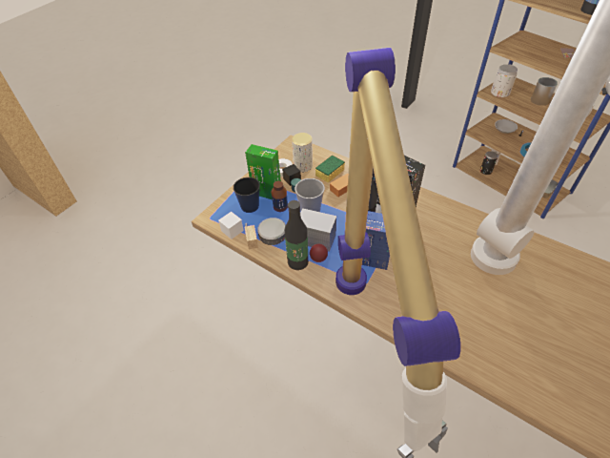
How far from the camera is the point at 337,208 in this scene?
138.2 cm

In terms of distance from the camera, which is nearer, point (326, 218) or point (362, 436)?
point (326, 218)

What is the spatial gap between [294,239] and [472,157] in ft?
6.086

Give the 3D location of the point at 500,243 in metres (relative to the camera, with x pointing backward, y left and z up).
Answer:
(-1.126, -0.489, -0.037)

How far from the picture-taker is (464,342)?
3.525ft

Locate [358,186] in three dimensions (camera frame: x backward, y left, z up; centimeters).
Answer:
(-89.2, -10.8, 8.6)

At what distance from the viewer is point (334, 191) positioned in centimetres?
141.8

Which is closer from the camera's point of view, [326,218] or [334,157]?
[326,218]

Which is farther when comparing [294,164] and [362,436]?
[362,436]

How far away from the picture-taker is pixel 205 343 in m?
1.893

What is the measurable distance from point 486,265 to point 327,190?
0.527 meters

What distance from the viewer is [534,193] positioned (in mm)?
1016

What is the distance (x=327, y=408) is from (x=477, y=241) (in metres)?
0.893

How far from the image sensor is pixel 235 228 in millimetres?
1299

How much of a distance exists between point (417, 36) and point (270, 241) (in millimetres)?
1947

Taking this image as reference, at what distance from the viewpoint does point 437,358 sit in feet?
1.844

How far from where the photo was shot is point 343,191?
1.414 metres
